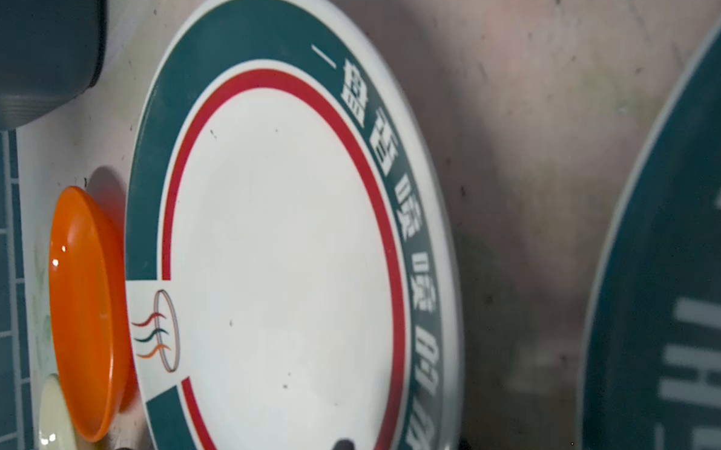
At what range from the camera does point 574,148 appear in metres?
0.075

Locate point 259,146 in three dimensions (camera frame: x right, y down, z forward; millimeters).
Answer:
(-31, -23, 134)

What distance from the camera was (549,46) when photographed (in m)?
0.078

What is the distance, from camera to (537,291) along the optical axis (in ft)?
0.265

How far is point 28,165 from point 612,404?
1.990ft

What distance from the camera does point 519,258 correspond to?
84mm

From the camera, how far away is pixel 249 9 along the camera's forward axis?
0.379ft

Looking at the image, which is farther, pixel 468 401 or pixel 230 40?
pixel 230 40

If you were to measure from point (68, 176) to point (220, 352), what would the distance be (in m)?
0.288

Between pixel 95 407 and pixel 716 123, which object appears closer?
pixel 716 123

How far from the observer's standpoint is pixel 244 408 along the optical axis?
15.0 cm

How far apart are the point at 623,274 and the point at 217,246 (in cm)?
13.8

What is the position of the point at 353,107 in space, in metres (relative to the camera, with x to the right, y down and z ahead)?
(-0.001, -0.025, 0.094)

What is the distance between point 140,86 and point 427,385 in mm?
230

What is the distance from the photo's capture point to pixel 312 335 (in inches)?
4.74

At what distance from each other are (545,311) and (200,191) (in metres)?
0.131

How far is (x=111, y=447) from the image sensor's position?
0.304 metres

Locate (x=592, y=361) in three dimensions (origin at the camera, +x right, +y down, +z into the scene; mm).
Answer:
(34, 19, 58)

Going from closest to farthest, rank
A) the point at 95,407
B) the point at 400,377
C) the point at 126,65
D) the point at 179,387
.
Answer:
the point at 400,377 < the point at 179,387 < the point at 126,65 < the point at 95,407

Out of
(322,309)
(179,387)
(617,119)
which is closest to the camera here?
(617,119)

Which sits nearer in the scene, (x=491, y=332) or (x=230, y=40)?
(x=491, y=332)

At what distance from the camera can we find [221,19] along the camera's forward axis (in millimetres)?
126

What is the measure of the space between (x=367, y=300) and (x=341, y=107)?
4.5cm
